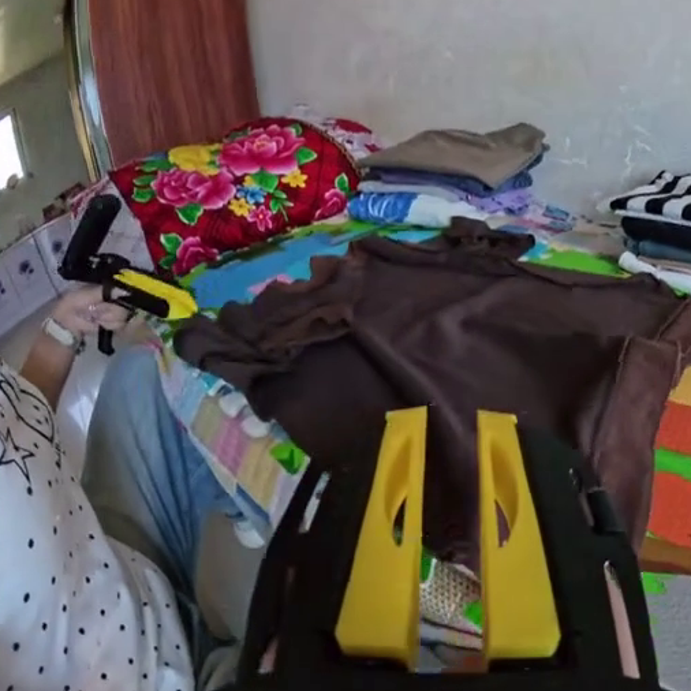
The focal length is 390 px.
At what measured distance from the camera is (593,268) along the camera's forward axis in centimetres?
63.9

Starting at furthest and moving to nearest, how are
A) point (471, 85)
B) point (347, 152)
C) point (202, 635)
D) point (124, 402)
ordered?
point (347, 152) → point (471, 85) → point (124, 402) → point (202, 635)

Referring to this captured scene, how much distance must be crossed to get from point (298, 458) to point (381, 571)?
1.042 feet

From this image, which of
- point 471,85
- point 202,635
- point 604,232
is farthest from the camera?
point 471,85

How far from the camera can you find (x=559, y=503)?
69 mm

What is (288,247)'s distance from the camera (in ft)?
3.392

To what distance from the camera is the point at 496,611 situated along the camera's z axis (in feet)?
0.171

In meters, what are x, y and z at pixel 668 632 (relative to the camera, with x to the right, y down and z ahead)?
(0.199, 0.181, 0.138)

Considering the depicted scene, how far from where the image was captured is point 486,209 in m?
0.921

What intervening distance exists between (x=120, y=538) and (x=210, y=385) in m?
0.292

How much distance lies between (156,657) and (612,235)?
1.213 metres

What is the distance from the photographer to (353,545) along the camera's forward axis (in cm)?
7.1

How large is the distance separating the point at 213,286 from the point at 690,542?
957 millimetres

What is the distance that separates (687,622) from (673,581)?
0.109 feet

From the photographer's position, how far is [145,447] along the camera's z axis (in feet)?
2.108

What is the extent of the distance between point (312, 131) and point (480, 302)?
106.5cm

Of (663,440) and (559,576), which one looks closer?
(559,576)

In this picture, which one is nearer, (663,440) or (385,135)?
(663,440)

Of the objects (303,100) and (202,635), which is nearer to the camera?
(202,635)

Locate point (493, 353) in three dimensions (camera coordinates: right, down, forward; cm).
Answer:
(17.4, 0.6, 43.5)

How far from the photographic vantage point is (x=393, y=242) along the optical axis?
0.778 metres

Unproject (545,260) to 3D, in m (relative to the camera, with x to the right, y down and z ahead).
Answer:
(0.386, -0.184, 0.696)

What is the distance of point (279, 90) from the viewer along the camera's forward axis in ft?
5.488
